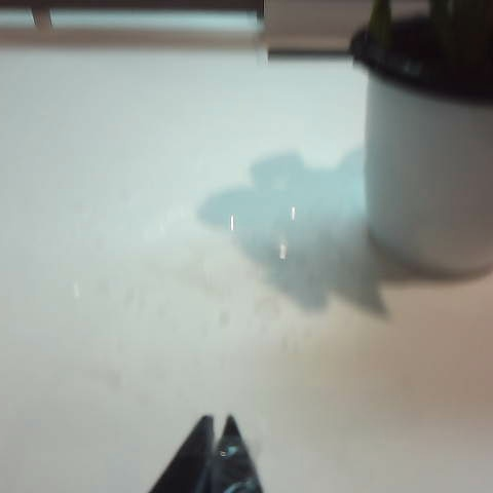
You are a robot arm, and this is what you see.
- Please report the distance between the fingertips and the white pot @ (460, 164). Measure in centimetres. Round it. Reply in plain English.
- approx 18 centimeters
